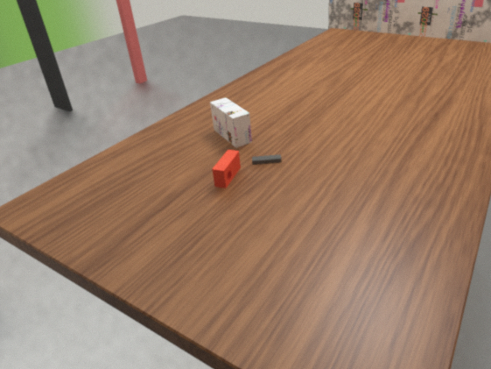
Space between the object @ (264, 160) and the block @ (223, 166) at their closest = 2.1 centimeters
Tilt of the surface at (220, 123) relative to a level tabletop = 90°
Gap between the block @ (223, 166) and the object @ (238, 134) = 6.4 centimeters
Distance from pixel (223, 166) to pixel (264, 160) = 9.0 centimeters
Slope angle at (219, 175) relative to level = 89°
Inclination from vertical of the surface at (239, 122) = 0°
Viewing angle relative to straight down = 55°
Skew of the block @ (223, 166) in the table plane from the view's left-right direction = 69°
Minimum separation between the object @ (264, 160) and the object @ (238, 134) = 5.9 centimeters
